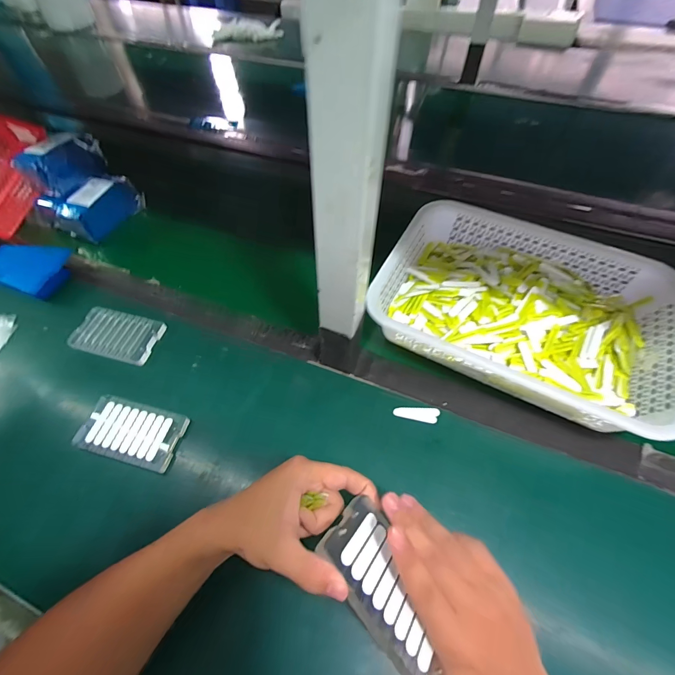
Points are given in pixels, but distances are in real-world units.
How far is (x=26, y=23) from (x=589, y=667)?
2565 millimetres

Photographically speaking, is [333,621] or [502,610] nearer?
[502,610]

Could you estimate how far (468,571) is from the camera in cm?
27.0

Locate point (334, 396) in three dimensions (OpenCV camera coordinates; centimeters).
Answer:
(-0.5, 7.7, 44.6)

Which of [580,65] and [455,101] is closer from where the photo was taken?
[455,101]

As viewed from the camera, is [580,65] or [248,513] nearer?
[248,513]

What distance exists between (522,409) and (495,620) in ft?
0.812

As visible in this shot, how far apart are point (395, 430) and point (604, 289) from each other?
377 mm

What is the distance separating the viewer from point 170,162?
146.6cm

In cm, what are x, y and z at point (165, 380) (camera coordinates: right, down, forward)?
(-23.9, 6.0, 47.1)

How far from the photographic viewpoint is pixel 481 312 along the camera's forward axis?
47.3 cm

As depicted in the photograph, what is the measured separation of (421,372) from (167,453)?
0.333 metres

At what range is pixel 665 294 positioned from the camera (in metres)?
0.466

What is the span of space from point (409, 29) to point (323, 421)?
1485mm

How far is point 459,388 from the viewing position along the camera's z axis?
1.480 feet

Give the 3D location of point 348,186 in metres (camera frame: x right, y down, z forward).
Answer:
(0.007, -0.105, 0.238)

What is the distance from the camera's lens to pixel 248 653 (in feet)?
1.058

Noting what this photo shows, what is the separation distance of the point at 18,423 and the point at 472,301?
61.3 centimetres

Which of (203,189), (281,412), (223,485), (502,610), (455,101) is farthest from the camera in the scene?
(203,189)

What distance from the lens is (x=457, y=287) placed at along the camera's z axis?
0.494 metres

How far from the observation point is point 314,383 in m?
0.456

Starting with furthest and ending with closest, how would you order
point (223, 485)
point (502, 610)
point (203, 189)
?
point (203, 189), point (223, 485), point (502, 610)

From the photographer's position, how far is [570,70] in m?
1.204
